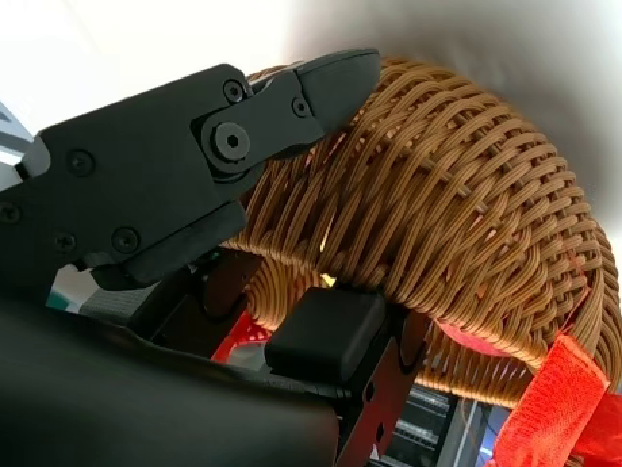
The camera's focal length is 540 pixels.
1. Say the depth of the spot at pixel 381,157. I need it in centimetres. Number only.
13.2
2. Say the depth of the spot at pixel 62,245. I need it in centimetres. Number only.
7.4
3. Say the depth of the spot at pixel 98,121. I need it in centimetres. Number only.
7.7
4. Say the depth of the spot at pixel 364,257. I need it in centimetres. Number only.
12.7
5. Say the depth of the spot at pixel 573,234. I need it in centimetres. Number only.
14.5
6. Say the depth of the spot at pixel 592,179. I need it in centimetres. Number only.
21.7
